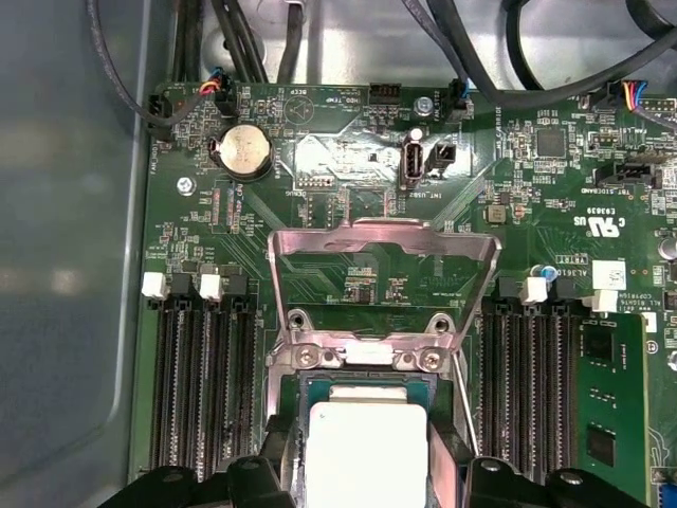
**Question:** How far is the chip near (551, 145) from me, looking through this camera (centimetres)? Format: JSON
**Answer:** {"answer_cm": 16.8}

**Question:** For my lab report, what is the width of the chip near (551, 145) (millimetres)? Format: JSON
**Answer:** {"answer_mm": 11}

